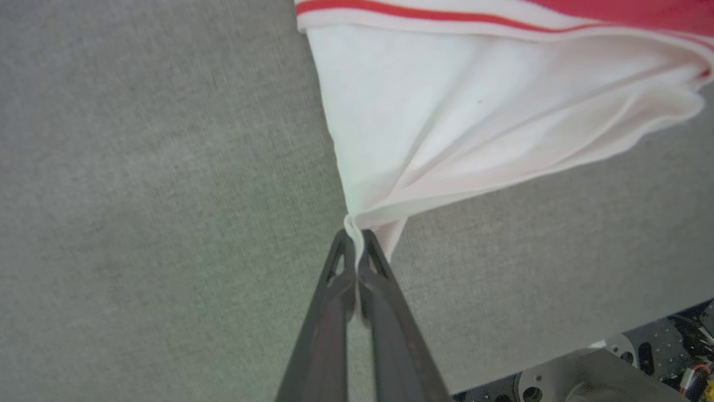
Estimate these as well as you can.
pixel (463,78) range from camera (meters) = 0.11
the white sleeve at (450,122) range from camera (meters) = 0.11
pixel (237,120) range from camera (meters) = 0.11
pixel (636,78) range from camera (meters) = 0.11
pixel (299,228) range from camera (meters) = 0.12
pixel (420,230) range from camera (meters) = 0.12
